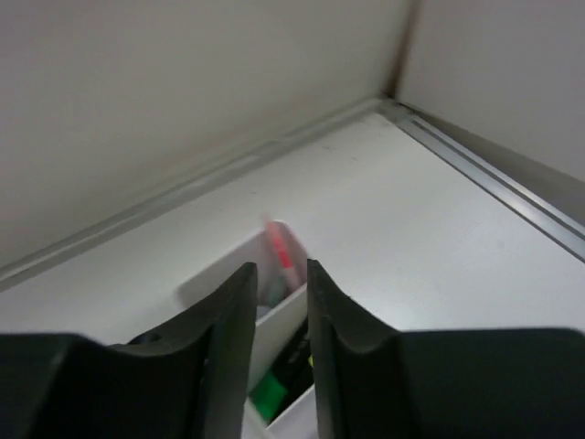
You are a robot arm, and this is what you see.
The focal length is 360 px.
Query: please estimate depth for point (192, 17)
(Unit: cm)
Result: Roughly 35.9 cm.
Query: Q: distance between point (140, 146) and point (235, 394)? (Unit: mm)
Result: Around 390 mm.
